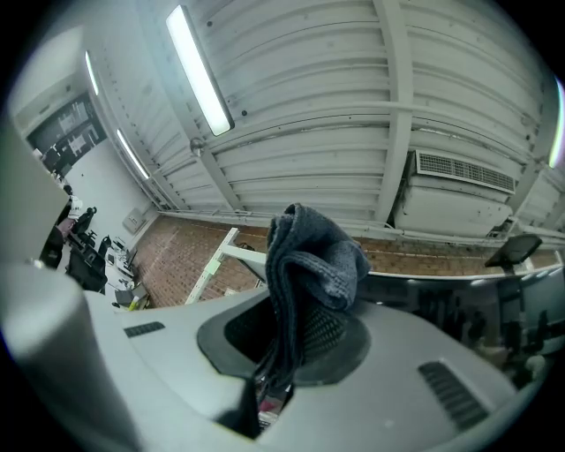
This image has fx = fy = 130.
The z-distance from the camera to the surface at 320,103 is 0.83 m.
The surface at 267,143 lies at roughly 1.24 m from the camera.
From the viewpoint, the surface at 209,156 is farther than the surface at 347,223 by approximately 0.20 m.
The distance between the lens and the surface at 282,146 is 1.21 m.
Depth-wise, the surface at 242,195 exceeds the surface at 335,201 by 0.50 m.
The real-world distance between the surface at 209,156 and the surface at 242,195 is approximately 0.73 m.
